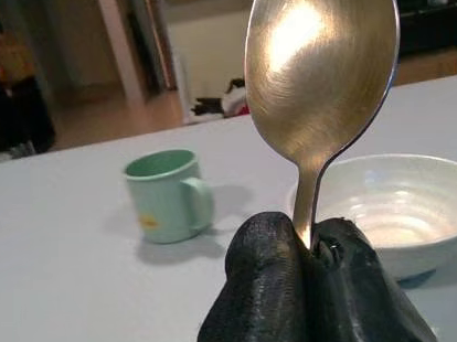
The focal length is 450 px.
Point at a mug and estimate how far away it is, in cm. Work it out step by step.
Location: (168, 195)
Endpoints: (135, 207), (207, 184)
Apparent span = sqrt((207 - 135)^2 + (207 - 184)^2) = 76 px
Physical span: about 7.4 cm
Distance from the camera = focal length * physical span / apparent span = 450 * 7.4 / 76 = 43.8 cm
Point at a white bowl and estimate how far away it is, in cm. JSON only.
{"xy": [406, 207], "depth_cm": 38.8}
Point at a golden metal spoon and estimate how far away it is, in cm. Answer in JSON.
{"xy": [319, 33], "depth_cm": 11.5}
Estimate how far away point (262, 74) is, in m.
0.125
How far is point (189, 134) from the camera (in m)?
0.802
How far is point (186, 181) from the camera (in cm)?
43.8
